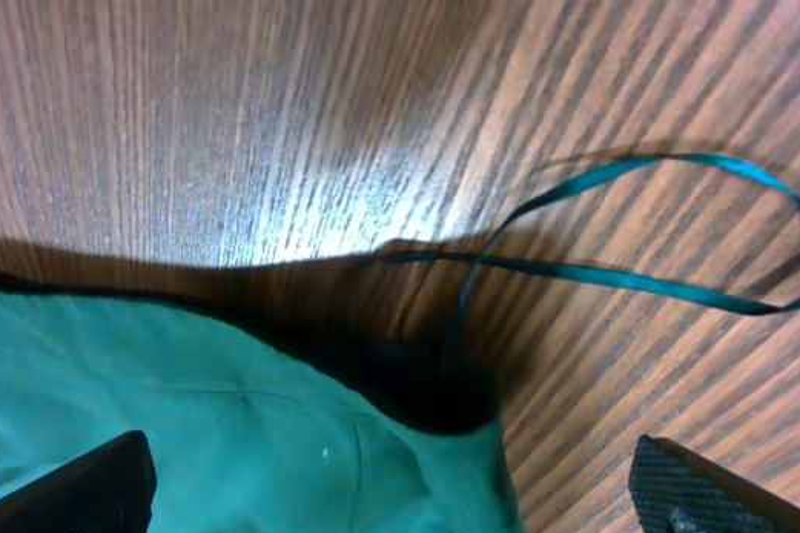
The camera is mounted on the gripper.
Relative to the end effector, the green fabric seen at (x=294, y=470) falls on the left.
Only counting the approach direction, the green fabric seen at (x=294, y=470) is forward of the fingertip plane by 6 cm.
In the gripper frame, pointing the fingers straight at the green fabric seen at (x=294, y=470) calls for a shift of 4 cm left and 7 cm down.
